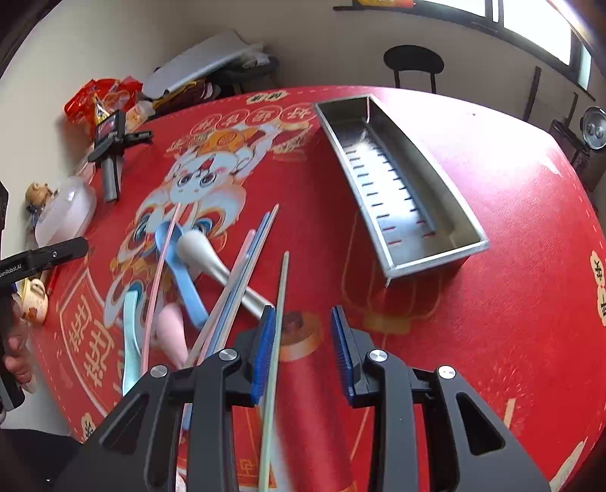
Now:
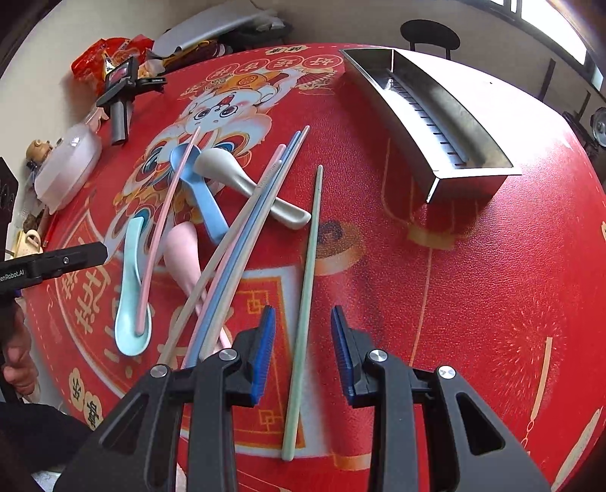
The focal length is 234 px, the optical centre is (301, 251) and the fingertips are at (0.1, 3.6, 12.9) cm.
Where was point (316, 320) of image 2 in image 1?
[280, 397]
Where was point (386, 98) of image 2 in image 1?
[351, 171]
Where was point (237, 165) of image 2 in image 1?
[212, 253]
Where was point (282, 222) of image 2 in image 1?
[251, 313]
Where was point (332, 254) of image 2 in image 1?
[294, 342]
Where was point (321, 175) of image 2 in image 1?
[287, 262]
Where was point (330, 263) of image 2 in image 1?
[292, 350]
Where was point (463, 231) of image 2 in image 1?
[422, 311]
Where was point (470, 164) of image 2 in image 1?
[439, 231]
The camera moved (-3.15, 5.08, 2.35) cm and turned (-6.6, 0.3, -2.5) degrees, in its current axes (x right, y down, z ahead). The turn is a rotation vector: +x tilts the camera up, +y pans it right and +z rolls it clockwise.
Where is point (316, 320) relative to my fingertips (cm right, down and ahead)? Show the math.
Match in image 1: (280, 397)
Lens distortion: too large to triangulate
Depth ≈ 14.6 cm
Right of the camera = (x − centre x) × depth / focal length = (316 − 301) × 14.6 / 234 = 0.9 cm
Down from the camera = (y − centre y) × depth / focal length = (320 − 251) × 14.6 / 234 = 4.3 cm
From the fingertips = (right, down, depth) − fingertips = (0.9, 4.3, 14.6) − (0.1, 3.6, 12.9) = (0.8, 0.7, 1.7) cm
Between the fingers? maybe
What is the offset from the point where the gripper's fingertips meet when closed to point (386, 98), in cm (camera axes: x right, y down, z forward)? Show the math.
Match in image 1: (351, 171)
Lens distortion: too large to triangulate
Depth ≈ 17.1 cm
Right of the camera ≈ 7.9 cm
Down from the camera ≈ -14.2 cm
From the fingertips = (right, down, depth) − fingertips = (7.9, -14.2, 17.1) − (0.1, 3.6, 12.9) = (7.8, -17.8, 4.2) cm
Between the fingers? no
